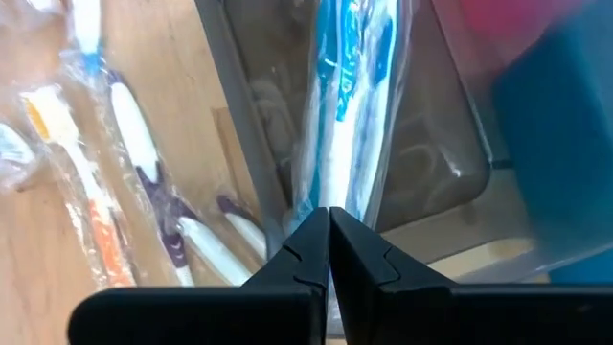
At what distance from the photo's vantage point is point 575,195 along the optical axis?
0.133 metres

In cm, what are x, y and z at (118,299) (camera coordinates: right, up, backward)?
(-2.1, -1.5, -3.5)

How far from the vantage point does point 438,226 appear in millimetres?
179

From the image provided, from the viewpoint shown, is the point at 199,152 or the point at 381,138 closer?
the point at 381,138

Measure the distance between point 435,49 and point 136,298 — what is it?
19.7 centimetres

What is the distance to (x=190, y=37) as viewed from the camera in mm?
183

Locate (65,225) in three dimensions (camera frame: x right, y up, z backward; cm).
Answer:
(-13.6, -3.2, -17.6)

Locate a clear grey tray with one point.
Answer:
(436, 163)

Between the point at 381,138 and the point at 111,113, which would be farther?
the point at 111,113

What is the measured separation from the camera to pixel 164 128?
180 mm

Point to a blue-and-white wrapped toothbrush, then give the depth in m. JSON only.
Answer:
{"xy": [347, 106], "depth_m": 0.125}

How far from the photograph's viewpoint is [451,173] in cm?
18.0

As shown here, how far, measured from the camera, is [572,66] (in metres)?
0.119

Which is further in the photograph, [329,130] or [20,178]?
[20,178]

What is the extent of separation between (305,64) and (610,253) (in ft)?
0.556

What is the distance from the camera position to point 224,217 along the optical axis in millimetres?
175

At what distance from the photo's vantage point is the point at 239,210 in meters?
0.176

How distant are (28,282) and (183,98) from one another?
0.136 m

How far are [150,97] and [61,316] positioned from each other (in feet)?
0.439
